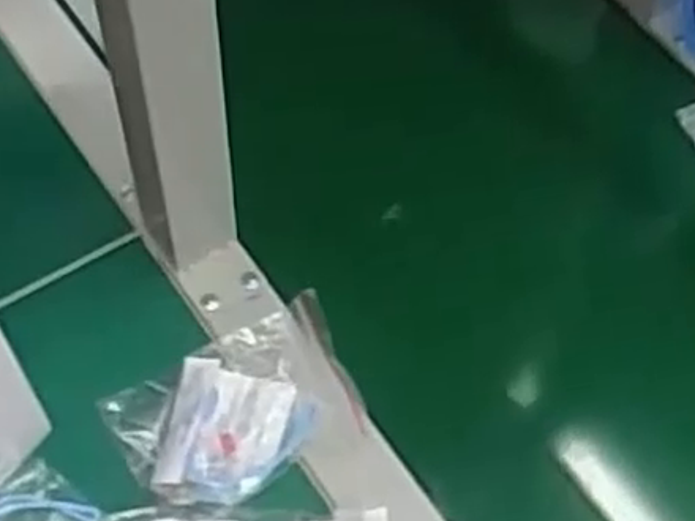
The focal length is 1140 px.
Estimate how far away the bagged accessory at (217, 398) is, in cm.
57.0
